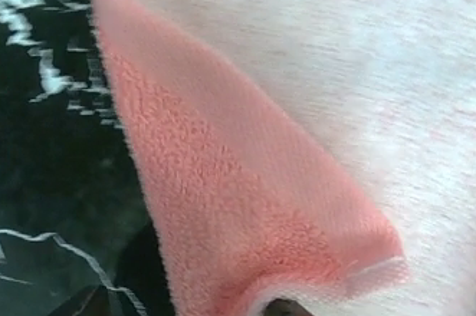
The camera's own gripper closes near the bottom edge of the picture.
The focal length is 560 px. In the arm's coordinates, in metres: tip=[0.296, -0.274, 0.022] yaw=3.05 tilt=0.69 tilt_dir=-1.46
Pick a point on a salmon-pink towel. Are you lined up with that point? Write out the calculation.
Salmon-pink towel: at (381, 88)
Spot straight below the gripper: (190, 302)
Gap right in the picture ≈ 0.047 m
Gap up in the picture ≈ 0.058 m
Picture right, in the arm's axes = (cos(yaw), sin(yaw)) = (cos(3.05), sin(3.05)) = (-0.996, 0.091)
Picture up, in the arm's axes = (-sin(yaw), cos(yaw)) = (-0.091, -0.996)
Move = gap right × picture right + gap up × picture up = 0.047 × (-0.996, 0.091) + 0.058 × (-0.091, -0.996) = (-0.052, -0.053) m
Target = tip + move = (0.296, -0.274) + (-0.052, -0.053) = (0.244, -0.327) m
Length of the move = √((-0.052)² + (-0.053)²) = 0.074 m
Lined up (within 0.02 m)? 0.074 ≥ 0.02, so no
